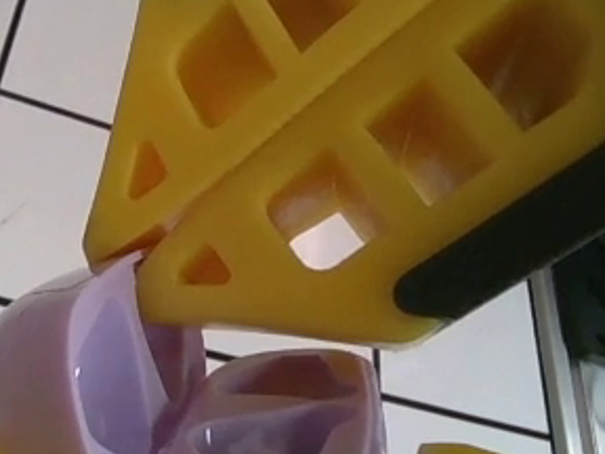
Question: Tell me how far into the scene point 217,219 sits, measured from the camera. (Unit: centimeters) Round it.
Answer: roughly 9 cm

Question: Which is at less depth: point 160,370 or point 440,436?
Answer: point 160,370

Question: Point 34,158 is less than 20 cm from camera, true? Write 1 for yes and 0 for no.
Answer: 0

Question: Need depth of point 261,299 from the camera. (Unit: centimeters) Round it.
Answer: roughly 9 cm

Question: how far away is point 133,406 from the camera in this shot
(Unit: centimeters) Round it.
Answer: roughly 8 cm

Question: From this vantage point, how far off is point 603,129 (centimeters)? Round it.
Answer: roughly 7 cm

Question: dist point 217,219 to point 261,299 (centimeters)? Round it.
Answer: roughly 1 cm

